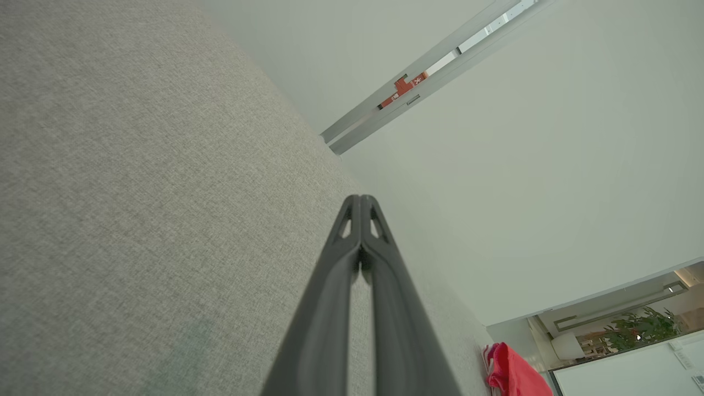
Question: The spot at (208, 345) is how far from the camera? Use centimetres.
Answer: 15.3 cm

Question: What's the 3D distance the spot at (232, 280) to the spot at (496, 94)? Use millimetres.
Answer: 668 mm

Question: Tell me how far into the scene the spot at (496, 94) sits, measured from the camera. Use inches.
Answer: 24.3 in

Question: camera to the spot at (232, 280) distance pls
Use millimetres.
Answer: 182 mm

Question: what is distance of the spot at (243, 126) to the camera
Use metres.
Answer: 0.270 m

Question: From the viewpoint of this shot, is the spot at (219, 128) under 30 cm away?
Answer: yes

